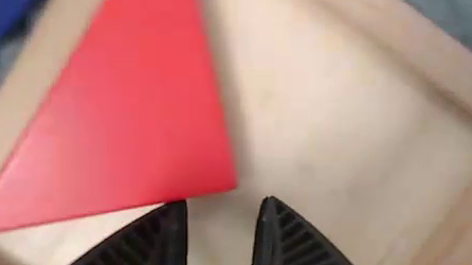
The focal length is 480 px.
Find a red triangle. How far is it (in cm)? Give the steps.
Location: (127, 131)
Opposite edges: (66, 66), (233, 167)
Span in pixels = √((233 - 66)² + (167 - 66)²) = 195 px
True span ≈ 5.1 cm
Depth = focal length × true span / span in pixels = 480 × 5.1 / 195 = 12.6 cm
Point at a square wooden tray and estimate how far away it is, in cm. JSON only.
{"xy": [367, 120], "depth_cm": 13.0}
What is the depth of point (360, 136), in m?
0.130
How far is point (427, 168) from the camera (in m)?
0.130
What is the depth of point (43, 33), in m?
0.125
